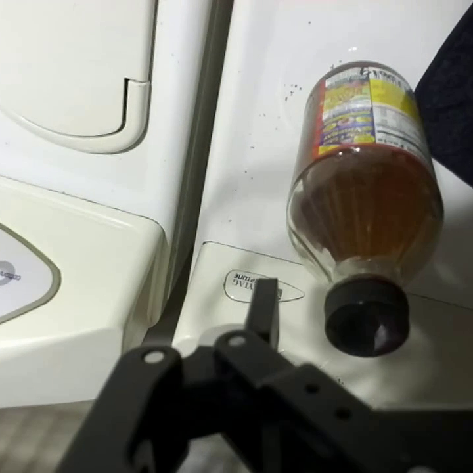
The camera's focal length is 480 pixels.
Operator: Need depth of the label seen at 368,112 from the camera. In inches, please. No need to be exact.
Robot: 9
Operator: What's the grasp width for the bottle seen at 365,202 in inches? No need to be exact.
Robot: 3
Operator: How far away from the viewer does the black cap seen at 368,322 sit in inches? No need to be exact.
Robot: 7
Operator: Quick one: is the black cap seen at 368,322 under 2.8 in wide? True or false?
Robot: True
